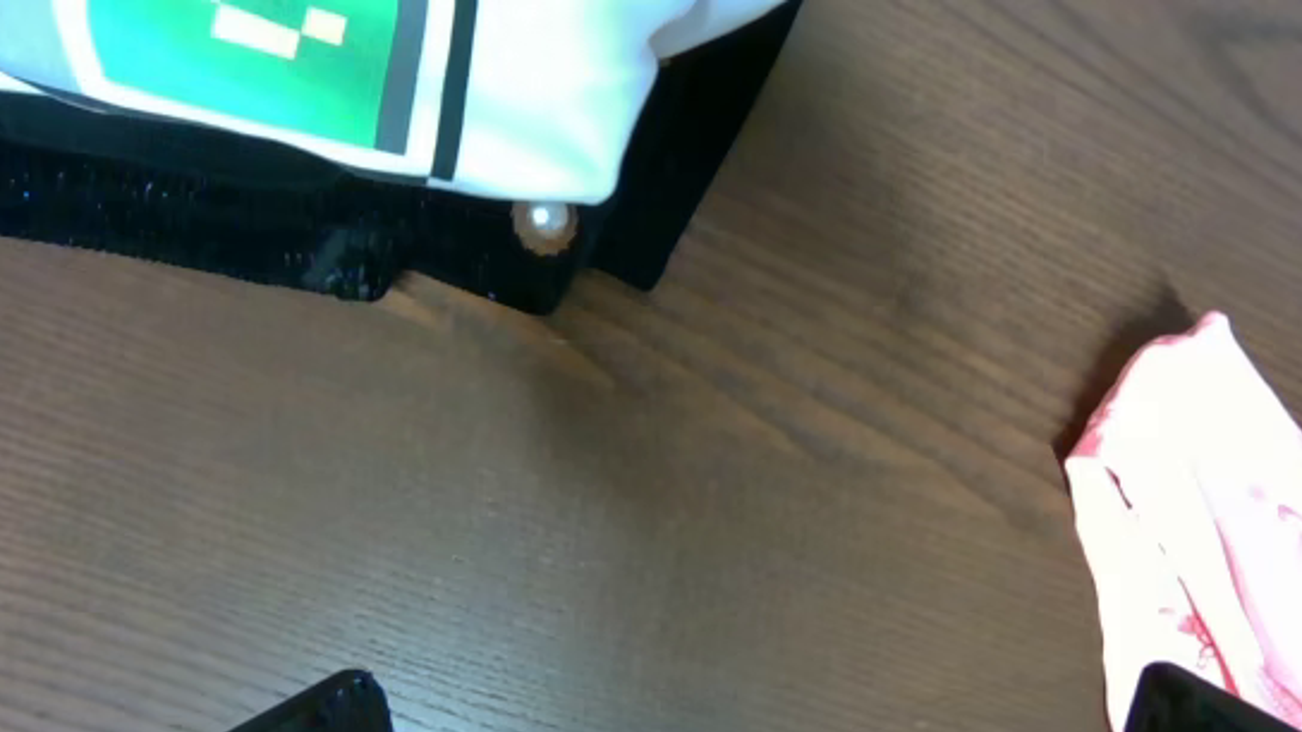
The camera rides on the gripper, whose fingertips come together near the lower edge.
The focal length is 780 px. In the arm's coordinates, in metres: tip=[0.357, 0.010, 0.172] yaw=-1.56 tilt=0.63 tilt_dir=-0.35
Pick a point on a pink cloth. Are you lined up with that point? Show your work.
Pink cloth: pixel (1298, 575)
Going straight down, the gripper lands at: (607, 591)
Offset right in the picture ≈ 0.287 m
Offset up in the picture ≈ 0.006 m
Picture right, in the arm's axes = (cos(yaw), sin(yaw)) = (cos(-1.56), sin(-1.56)) = (0.011, -1.000)
Picture up, in the arm's axes = (-sin(yaw), cos(yaw)) = (1.000, 0.011)
Move = offset right * picture right + offset up * picture up = 0.287 * (0.011, -1.000) + 0.006 * (1.000, 0.011) = (0.009, -0.287) m
Goal = tip + move = (0.357, 0.010) + (0.009, -0.287) = (0.366, -0.277) m
Distance to move = sqrt(0.009^2 + (-0.287)^2) = 0.287 m
Lined up (within 0.02 m)? 0.287 >= 0.02, so no
